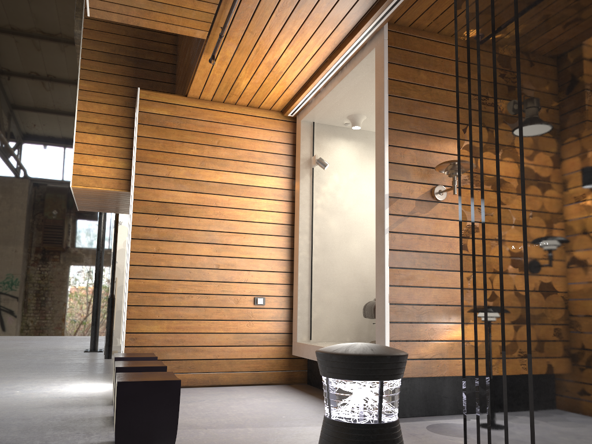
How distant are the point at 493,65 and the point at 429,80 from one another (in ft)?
9.93

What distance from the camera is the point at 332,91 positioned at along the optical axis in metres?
4.98

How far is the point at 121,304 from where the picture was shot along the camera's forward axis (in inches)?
351

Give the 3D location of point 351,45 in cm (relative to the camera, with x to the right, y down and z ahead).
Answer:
(46, -169, 427)

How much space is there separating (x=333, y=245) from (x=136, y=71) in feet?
11.2

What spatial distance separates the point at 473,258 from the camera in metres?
1.30

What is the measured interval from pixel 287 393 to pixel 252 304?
1051mm

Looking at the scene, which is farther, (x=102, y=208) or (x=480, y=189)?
(x=102, y=208)

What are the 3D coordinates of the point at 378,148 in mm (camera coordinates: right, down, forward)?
(641, -768, 3985)

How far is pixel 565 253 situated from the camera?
117cm

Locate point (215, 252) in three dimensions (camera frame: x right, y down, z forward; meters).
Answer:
(-0.85, 0.05, 5.43)

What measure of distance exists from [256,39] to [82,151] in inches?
118

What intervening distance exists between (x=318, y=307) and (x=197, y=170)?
196 cm

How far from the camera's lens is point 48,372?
6244mm

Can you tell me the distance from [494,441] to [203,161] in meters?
4.74

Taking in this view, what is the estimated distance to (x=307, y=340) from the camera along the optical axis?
18.0 ft

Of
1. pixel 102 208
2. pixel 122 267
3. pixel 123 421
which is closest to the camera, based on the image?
pixel 123 421

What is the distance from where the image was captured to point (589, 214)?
1.21m

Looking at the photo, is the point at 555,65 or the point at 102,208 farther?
the point at 102,208

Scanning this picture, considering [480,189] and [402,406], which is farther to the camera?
[402,406]

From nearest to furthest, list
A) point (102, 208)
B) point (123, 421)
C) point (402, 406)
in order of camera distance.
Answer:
1. point (123, 421)
2. point (402, 406)
3. point (102, 208)

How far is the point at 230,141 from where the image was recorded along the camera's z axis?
5.63 meters

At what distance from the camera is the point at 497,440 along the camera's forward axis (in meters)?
1.21
